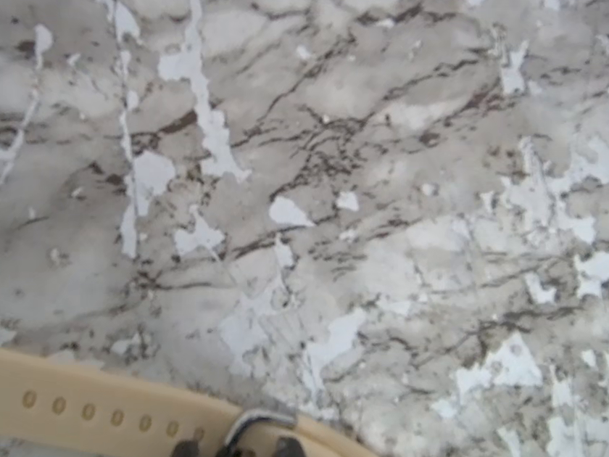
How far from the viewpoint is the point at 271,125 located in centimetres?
10.1

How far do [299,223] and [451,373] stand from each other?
4.8 centimetres

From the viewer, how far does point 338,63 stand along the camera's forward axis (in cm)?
10.5

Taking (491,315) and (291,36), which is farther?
(491,315)

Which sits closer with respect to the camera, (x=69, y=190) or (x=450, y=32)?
(x=69, y=190)

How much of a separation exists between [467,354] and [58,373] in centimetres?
8.9

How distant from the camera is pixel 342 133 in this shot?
107mm

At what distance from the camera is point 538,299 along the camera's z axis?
0.420 feet

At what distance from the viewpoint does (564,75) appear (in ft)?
0.41

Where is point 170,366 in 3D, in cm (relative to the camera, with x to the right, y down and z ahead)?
(-2.7, 2.6, 9.7)

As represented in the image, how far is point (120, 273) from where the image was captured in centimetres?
9.2

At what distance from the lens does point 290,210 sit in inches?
4.08

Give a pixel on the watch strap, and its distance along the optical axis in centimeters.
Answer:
[49, 402], 8.8 centimeters

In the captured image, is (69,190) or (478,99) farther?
(478,99)

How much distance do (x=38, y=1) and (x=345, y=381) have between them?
0.313 ft

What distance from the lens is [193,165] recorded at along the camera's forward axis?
9.5cm

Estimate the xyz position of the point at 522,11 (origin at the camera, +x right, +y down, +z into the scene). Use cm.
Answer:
(5.0, -4.8, 12.1)
